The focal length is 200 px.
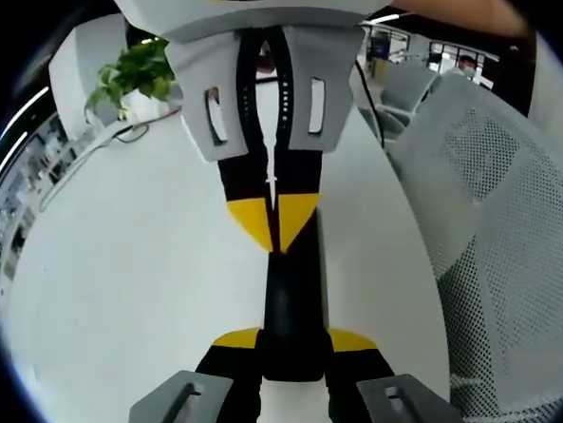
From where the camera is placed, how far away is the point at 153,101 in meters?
0.44

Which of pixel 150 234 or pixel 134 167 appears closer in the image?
pixel 150 234

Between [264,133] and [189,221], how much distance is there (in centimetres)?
18.6

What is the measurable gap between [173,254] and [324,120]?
6.64 inches

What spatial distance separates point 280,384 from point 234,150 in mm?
138

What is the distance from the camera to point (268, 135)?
11.73 inches

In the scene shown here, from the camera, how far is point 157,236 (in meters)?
0.18

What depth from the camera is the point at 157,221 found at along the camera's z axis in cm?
19.8

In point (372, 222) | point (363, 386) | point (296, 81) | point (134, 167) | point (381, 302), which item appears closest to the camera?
point (363, 386)

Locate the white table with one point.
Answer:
(123, 269)

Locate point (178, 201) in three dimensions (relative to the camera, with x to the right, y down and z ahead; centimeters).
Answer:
(-12.1, -1.4, 21.6)

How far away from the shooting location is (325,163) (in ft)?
0.77

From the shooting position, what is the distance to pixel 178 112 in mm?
484

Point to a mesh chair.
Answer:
(498, 221)

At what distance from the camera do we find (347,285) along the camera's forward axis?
0.14 meters

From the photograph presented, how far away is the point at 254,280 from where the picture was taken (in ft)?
0.48

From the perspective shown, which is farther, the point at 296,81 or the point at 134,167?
the point at 134,167

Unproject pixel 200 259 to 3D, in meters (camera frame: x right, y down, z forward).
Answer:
(-0.071, 0.040, 0.162)

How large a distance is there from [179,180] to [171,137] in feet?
0.61

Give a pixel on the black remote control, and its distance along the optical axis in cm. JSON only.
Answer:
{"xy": [292, 302], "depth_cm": 12.0}
